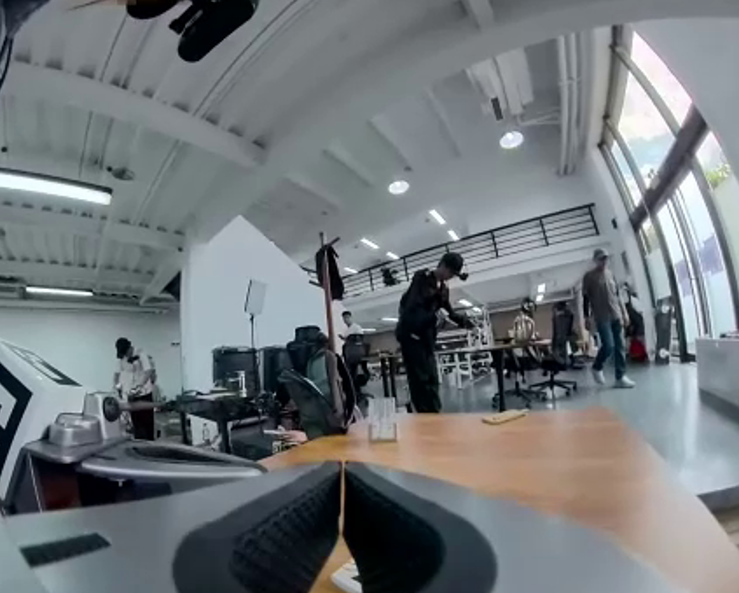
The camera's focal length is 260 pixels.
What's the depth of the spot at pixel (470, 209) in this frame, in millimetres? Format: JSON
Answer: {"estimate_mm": 6025}
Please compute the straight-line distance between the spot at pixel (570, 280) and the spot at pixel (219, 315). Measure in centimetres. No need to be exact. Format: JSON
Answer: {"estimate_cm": 676}
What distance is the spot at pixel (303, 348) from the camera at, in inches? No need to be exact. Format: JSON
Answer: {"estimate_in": 105}
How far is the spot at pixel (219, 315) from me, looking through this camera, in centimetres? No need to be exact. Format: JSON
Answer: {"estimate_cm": 304}
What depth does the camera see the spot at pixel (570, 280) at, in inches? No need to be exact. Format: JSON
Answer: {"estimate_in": 205}
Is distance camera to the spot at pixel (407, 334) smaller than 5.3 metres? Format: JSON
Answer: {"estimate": true}
